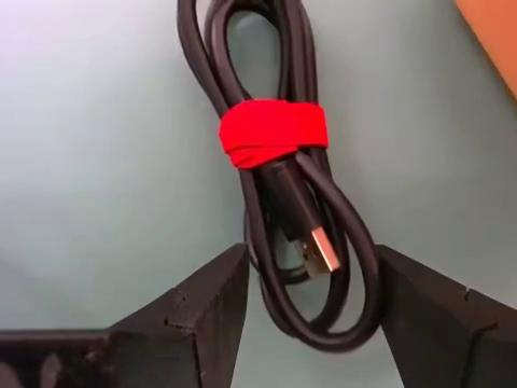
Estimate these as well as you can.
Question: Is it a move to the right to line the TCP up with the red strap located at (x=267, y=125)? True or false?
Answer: false

